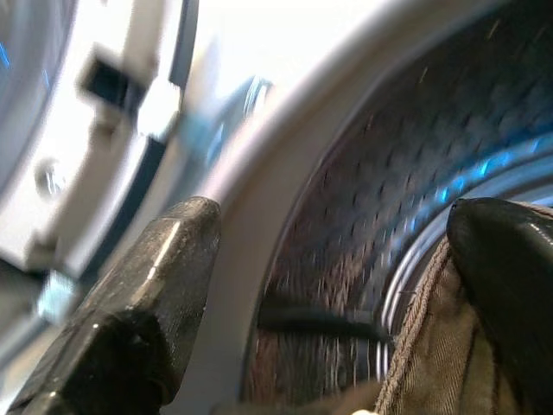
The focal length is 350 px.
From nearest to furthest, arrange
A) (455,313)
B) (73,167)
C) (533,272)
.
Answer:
(533,272), (455,313), (73,167)

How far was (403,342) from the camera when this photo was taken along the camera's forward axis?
0.09 m

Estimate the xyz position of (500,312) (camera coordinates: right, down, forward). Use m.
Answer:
(0.051, 0.025, 0.079)

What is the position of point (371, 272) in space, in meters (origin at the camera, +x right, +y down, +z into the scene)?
(0.156, 0.112, 0.568)

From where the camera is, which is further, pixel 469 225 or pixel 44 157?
pixel 44 157

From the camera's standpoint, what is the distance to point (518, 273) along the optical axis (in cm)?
7.2

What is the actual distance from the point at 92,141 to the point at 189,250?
4.46 inches

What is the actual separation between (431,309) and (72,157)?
0.502ft

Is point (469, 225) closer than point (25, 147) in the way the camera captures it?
Yes

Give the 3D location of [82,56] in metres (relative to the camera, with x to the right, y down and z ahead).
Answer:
(-0.084, -0.064, 0.149)

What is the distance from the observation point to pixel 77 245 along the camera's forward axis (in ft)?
0.54

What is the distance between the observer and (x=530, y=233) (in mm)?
68

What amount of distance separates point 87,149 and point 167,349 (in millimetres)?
123

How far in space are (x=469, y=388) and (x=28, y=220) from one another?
0.576 feet

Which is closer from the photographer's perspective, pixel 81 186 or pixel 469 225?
pixel 469 225

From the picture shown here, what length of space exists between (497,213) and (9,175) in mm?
186

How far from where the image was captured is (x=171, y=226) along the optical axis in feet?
0.23

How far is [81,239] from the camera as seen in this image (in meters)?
0.17

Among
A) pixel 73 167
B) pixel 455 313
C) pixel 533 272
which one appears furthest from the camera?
pixel 73 167

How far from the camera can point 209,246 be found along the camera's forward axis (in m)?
0.08

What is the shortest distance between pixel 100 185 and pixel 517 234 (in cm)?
16.0

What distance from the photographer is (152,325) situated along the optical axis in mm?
57

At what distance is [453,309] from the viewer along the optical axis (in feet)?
0.29
